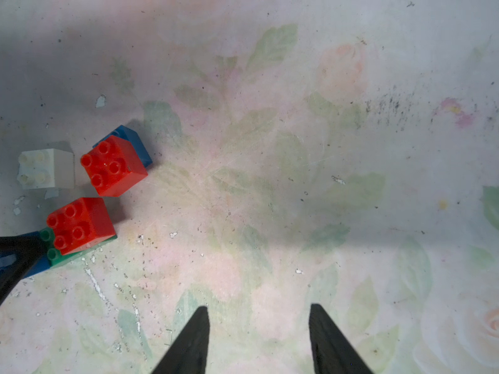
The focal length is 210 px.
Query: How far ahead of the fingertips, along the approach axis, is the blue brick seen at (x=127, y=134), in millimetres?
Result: roughly 118mm
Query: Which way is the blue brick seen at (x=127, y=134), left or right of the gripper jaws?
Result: left
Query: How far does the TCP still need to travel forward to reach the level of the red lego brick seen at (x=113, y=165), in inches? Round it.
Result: roughly 3in
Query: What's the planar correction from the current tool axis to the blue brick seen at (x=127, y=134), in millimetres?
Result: left by 108mm, up by 49mm
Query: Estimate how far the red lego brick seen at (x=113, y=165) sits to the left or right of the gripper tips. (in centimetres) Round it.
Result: left by 10cm
